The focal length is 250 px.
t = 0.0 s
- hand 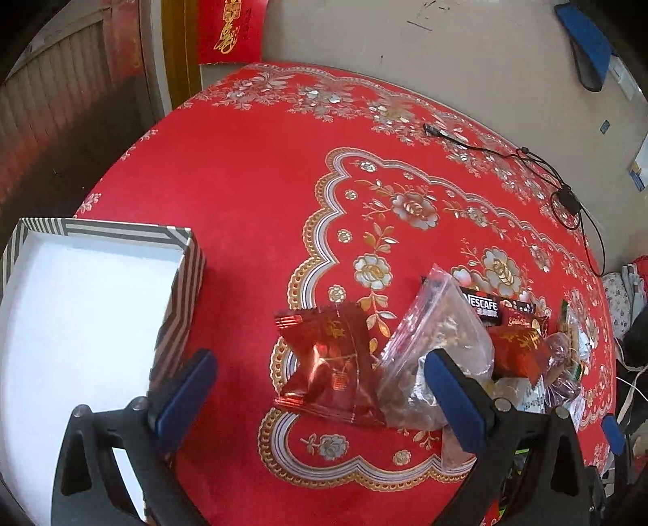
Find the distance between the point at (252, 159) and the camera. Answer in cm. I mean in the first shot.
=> ~19.7 cm.
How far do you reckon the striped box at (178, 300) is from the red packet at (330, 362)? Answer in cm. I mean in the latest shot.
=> ~7.7 cm.
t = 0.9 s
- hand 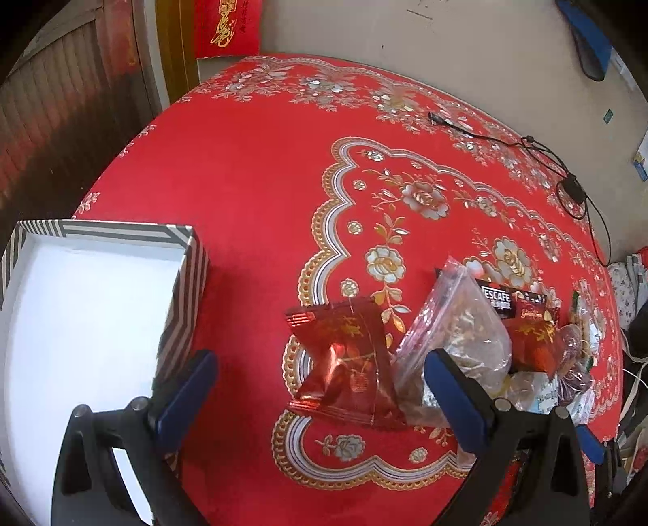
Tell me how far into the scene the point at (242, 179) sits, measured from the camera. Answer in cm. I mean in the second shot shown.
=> ~17.2 cm.
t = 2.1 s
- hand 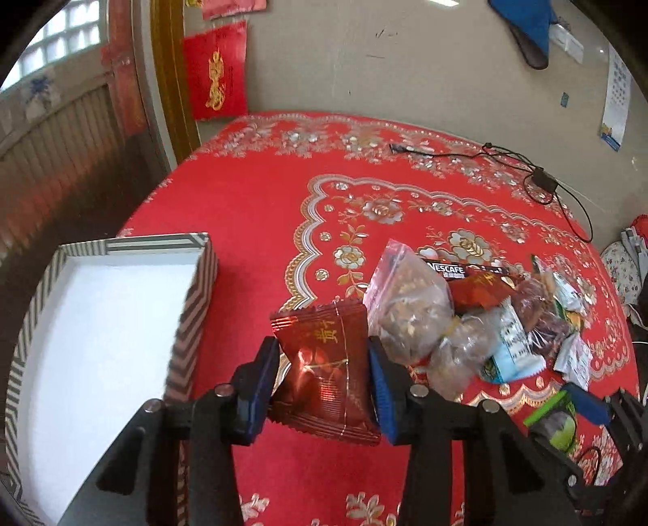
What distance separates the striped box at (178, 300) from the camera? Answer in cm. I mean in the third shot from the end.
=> ~10.7 cm.
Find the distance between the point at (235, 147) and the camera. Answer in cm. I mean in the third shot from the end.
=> ~20.2 cm.
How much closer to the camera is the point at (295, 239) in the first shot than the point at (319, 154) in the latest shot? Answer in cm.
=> 16.8 cm.
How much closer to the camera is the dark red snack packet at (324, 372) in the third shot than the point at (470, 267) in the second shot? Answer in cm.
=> 7.9 cm.
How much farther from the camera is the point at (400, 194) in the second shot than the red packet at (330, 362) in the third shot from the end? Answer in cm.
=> 9.0 cm.
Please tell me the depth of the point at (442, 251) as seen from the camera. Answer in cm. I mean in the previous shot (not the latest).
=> ~17.0 cm.
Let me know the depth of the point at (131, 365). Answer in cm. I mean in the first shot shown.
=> ~10.8 cm.
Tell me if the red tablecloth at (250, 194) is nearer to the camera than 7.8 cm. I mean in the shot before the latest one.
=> No.
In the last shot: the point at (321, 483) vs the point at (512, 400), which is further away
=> The point at (512, 400).
